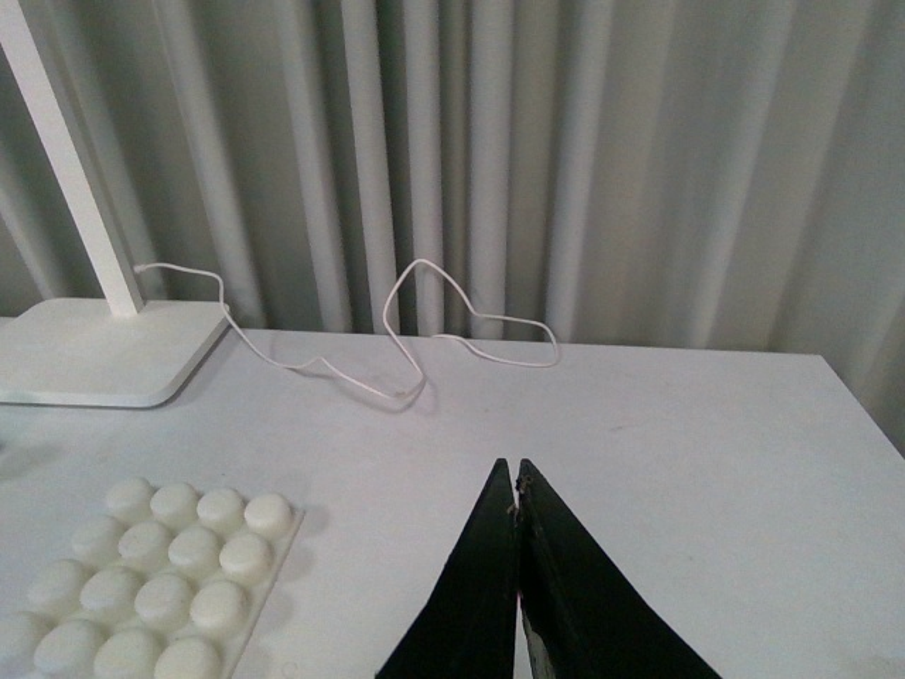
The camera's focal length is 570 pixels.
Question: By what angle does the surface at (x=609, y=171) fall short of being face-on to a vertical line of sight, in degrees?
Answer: ~90 deg.

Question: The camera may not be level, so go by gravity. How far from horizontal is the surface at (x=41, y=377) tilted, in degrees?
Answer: ~2 deg.

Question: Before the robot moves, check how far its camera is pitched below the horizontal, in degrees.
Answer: ~31 deg.

